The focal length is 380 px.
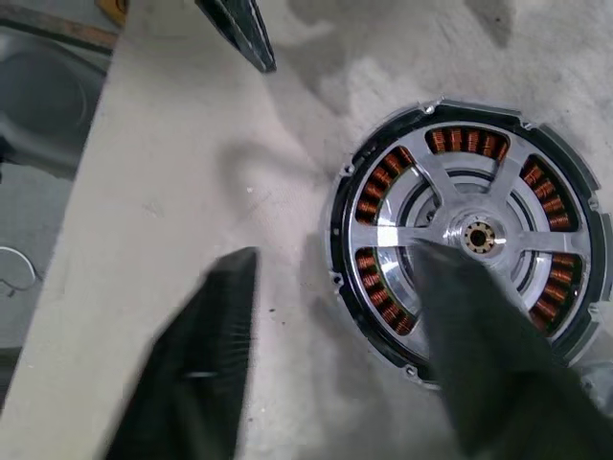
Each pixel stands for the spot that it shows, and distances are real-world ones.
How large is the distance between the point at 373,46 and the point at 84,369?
0.162 meters

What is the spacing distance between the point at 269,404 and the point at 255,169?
8.3cm

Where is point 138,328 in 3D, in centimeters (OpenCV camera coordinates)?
(-5.7, 3.4, 13.0)

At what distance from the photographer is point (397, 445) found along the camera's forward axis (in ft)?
0.425

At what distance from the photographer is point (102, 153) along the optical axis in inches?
5.32

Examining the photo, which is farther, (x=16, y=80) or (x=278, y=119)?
(x=16, y=80)

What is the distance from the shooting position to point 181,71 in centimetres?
14.1

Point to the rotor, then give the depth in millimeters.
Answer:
(471,239), 125 millimeters

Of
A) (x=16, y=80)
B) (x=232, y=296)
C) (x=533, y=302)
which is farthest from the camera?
(x=16, y=80)

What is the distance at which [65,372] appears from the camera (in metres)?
0.127

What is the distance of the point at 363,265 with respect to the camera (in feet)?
0.430

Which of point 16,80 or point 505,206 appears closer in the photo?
point 505,206

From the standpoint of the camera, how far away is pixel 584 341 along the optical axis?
4.70 inches

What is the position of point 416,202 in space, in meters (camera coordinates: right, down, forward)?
(0.040, -0.009, 0.133)

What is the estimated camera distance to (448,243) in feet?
0.415

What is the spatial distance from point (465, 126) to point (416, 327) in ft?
0.240

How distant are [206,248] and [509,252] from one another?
0.103 m

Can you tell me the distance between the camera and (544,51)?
160 millimetres
